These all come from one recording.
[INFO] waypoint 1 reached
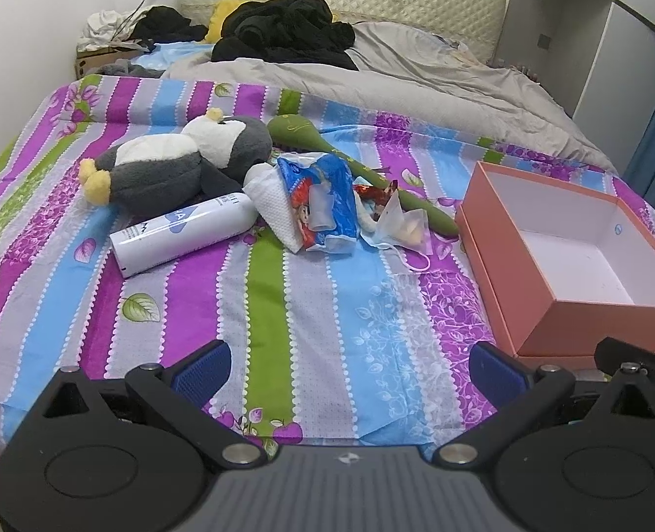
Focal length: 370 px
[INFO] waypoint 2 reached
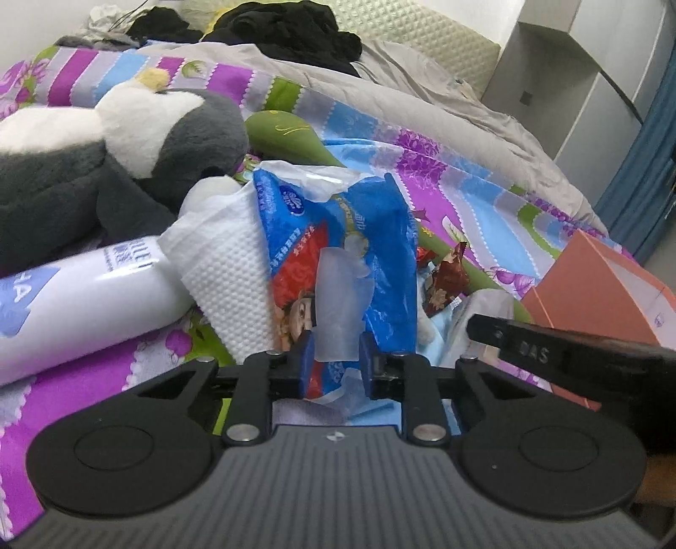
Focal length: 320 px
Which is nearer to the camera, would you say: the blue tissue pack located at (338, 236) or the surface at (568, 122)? the blue tissue pack located at (338, 236)
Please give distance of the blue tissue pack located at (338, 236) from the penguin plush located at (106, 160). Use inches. 7.1 inches
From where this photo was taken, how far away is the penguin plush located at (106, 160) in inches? 6.9 inches
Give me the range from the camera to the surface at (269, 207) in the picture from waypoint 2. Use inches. 6.5 inches
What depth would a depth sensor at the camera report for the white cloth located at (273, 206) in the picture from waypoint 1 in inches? 19.4 inches
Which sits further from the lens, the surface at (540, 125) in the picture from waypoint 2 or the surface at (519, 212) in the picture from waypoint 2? the surface at (540, 125) in the picture from waypoint 2
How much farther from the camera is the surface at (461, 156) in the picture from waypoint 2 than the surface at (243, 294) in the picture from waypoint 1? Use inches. 3.0 inches
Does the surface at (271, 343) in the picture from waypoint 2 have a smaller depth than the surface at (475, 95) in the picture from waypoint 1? yes
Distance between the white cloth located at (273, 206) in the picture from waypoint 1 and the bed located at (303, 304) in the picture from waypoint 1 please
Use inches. 5.9 inches
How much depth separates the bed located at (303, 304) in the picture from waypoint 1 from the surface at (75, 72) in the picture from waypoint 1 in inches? 36.9 inches
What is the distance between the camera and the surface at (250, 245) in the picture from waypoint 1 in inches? 20.2 inches
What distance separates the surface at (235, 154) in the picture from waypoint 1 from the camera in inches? 21.0 inches
